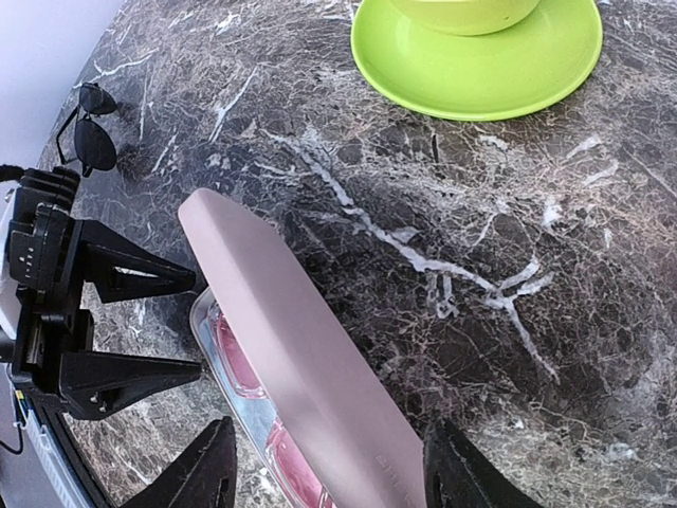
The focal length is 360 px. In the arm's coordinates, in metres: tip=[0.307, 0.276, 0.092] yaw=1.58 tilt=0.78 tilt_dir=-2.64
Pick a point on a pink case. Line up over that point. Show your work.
Pink case: at (349, 429)
Spot straight below the gripper: (338, 433)
Offset right in the picture ≈ 0.002 m
Offset up in the picture ≈ 0.001 m
Picture right, in the arm's axes = (cos(yaw), sin(yaw)) = (cos(1.58), sin(1.58)) = (-0.009, 1.000)
Picture up, in the arm's axes = (-sin(yaw), cos(yaw)) = (-1.000, -0.009)
Move = offset right × picture right + offset up × picture up = 0.002 × (-0.009, 1.000) + 0.001 × (-1.000, -0.009) = (-0.001, 0.002) m
New position = tip + move = (0.307, 0.276) + (-0.001, 0.002) = (0.306, 0.278) m
Distance to move = √((-0.001)² + 0.002²) = 0.002 m
Lined up already (within 0.02 m)? 0.002 < 0.02, so yes
